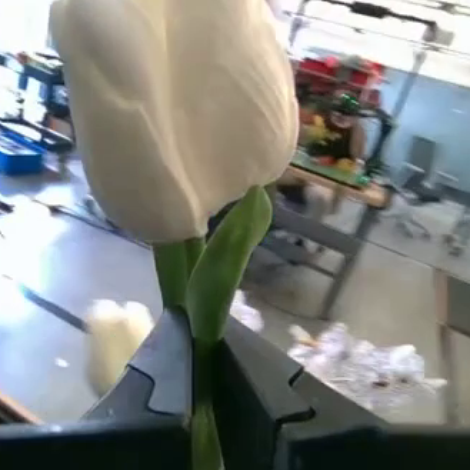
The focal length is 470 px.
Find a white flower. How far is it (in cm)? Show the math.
Position in the image: (179, 70)
Edges: (76, 128), (292, 79)
Size in pixels = sqrt((292 - 76)^2 + (128 - 79)^2) = 221 px
Actual size: about 4.5 cm
Depth = focal length * actual size / size in pixels = 470 * 4.5 / 221 = 9.6 cm
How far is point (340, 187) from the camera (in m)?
2.76
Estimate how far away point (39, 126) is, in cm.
442.1
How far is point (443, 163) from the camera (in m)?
4.61
